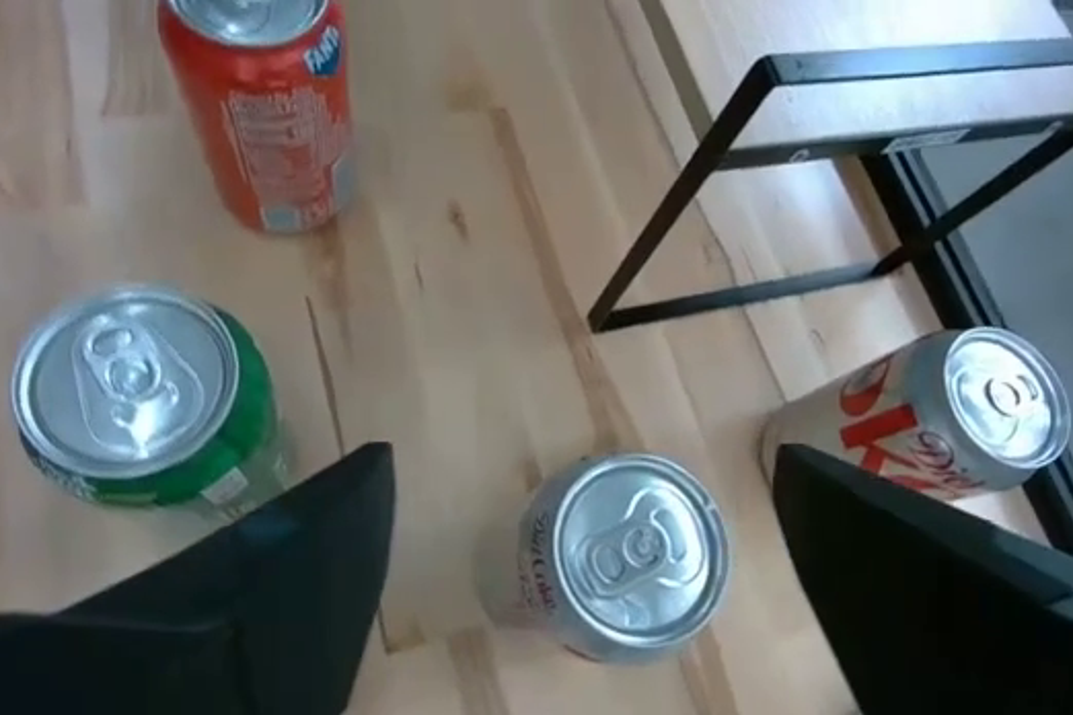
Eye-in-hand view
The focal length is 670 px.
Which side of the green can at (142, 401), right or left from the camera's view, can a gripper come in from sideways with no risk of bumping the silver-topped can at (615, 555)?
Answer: left
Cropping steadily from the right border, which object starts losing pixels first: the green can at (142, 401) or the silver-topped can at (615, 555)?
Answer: the silver-topped can
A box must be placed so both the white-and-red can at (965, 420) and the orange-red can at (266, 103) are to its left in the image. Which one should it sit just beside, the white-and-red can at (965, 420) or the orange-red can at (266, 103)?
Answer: the white-and-red can
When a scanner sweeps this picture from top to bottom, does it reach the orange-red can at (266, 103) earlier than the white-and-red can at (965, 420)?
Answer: yes
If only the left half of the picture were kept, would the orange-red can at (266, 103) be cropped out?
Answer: no
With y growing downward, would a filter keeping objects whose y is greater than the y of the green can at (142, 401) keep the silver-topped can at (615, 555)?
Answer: yes
